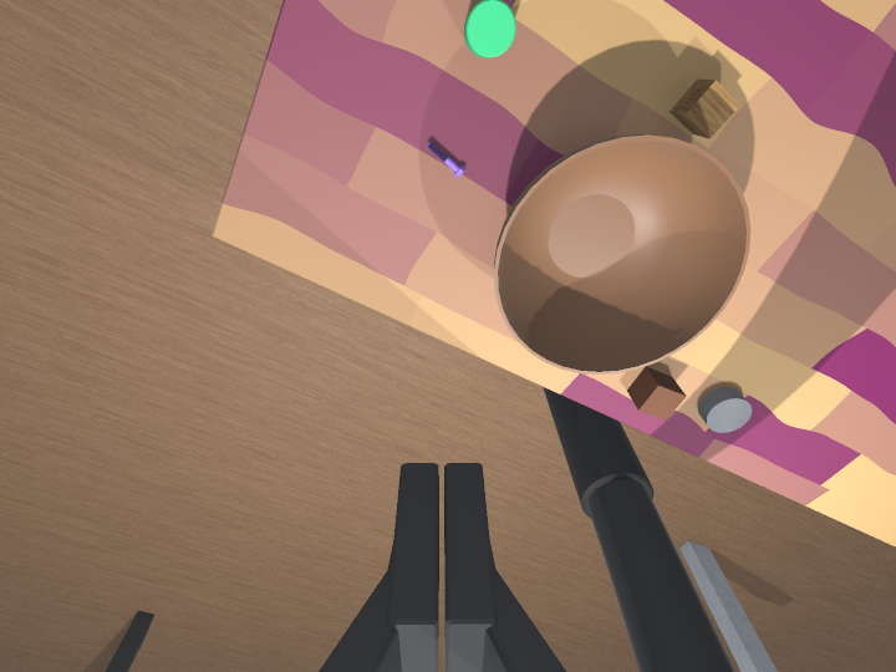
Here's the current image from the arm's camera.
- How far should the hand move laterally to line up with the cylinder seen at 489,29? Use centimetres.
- 3.4 cm to the right to line up with the cylinder seen at 489,29.
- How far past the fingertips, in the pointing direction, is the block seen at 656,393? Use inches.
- I'd say 12.5 in.
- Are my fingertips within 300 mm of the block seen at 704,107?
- no
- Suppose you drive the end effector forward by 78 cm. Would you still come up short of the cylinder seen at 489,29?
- no
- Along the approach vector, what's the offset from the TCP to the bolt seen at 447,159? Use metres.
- Roughly 0.350 m.
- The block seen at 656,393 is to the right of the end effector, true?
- yes
